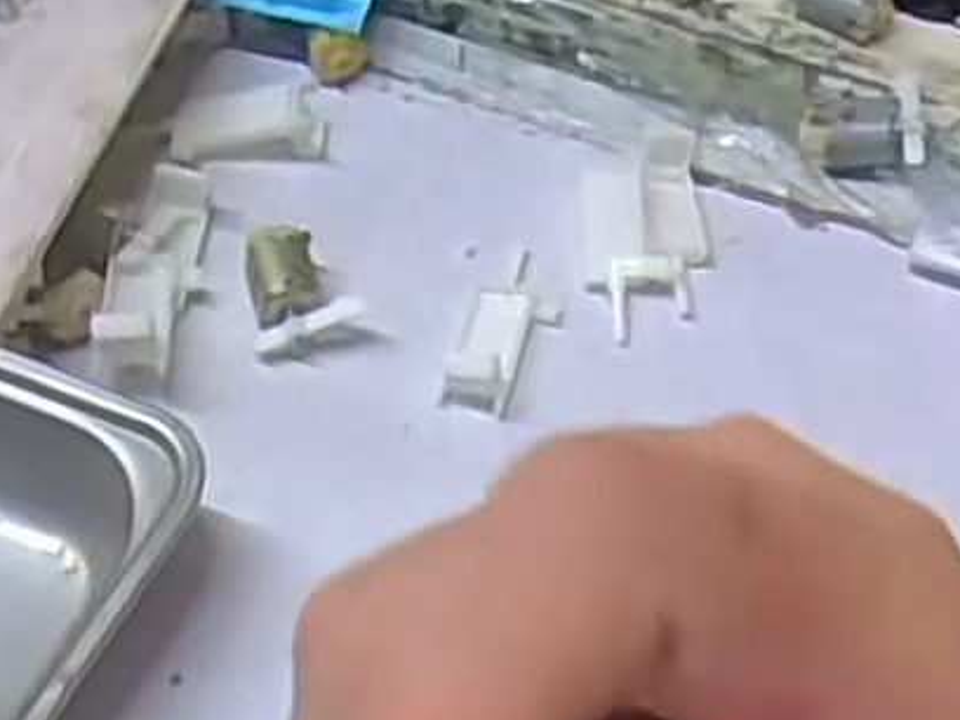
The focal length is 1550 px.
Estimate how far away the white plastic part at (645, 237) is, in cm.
44.0
